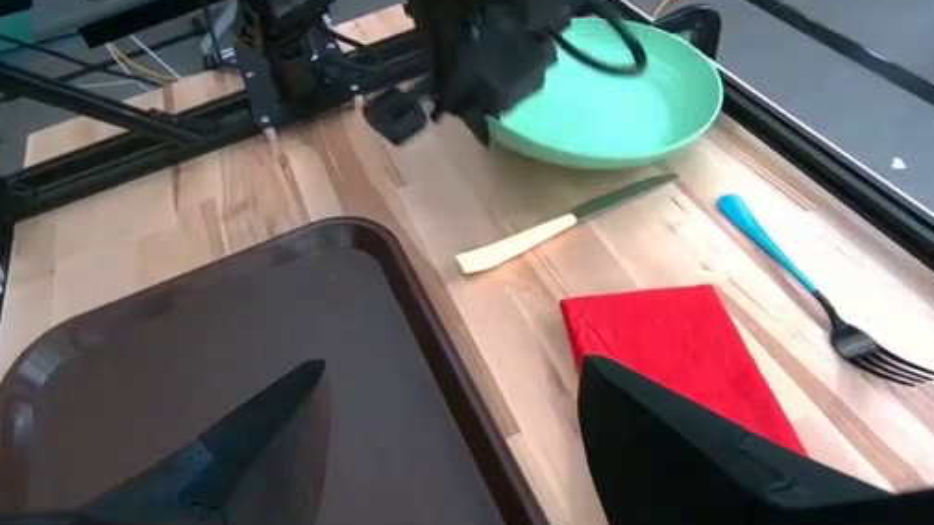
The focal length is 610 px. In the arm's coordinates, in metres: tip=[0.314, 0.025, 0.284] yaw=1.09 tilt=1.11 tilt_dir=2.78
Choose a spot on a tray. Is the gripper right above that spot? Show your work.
Tray: at (163, 427)
Going straight down, the gripper lands: below the image
Error right in the image ≈ -0.264 m
Error up in the image ≈ 0.166 m
Image right, in the arm's axes = (cos(yaw), sin(yaw)) = (cos(1.09), sin(1.09)) = (0.462, 0.887)
Image up, in the arm's axes = (-sin(yaw), cos(yaw)) = (-0.887, 0.462)
Move = error right × image right + error up × image up = -0.264 × (0.462, 0.887) + 0.166 × (-0.887, 0.462) = (-0.269, -0.157) m
Goal = tip + move = (0.314, 0.025) + (-0.269, -0.157) = (0.045, -0.132) m
Length of the move = √((-0.269)² + (-0.157)²) = 0.311 m
Lined up (within 0.02 m)? 0.311 ≥ 0.02, so no
